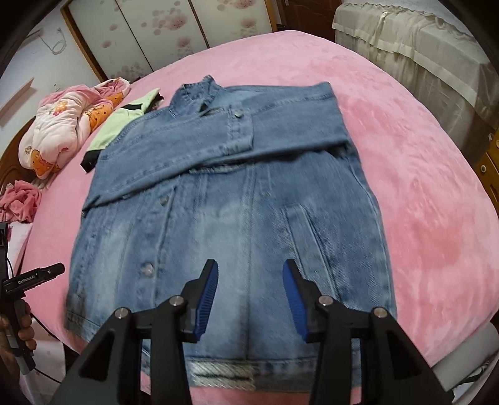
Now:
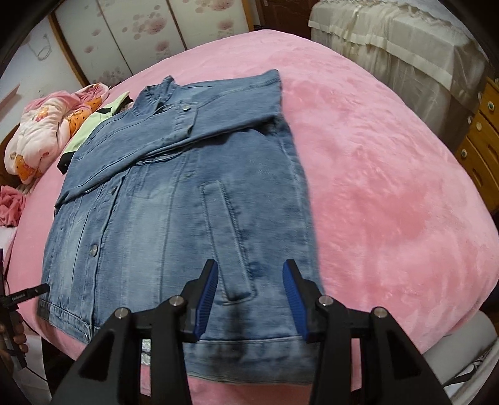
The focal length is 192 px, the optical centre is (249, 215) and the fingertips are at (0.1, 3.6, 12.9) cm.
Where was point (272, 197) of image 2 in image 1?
[359, 229]
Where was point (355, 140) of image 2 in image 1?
[411, 170]
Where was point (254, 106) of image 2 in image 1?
[319, 124]
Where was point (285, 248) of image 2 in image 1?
[372, 276]
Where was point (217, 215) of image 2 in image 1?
[304, 242]
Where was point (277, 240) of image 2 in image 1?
[366, 270]
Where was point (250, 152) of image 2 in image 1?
[329, 178]
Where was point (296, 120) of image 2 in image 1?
[361, 144]
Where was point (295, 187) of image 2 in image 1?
[376, 220]
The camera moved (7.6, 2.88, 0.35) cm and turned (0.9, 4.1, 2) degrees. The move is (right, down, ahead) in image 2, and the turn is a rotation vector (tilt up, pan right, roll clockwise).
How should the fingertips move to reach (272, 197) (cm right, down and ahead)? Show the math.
Match in image 1: (359, 229)
Lens distortion: too large to triangulate
Depth by eye ≈ 17.6 cm
Right of the camera = (x − centre x) × depth / focal length = (272 − 249) × 17.6 / 192 = 2.1 cm
Down from the camera = (y − centre y) × depth / focal length = (197 − 215) × 17.6 / 192 = -1.7 cm
Offset = (right, down, depth) − fingertips = (2.1, -1.7, 17.6) − (0.1, 3.6, 12.9) = (2.0, -5.3, 4.7) cm
Is that point where the fingertips would close? no
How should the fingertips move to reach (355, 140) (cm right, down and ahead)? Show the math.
Match in image 1: (411, 170)
Lens distortion: too large to triangulate
Depth by eye ≈ 20.5 cm
Right of the camera ≈ 13.7 cm
Down from the camera ≈ -9.6 cm
Offset = (right, down, depth) − fingertips = (13.7, -9.6, 20.5) − (0.1, 3.6, 12.9) = (13.6, -13.2, 7.6) cm
Is that point where the fingertips would close? no
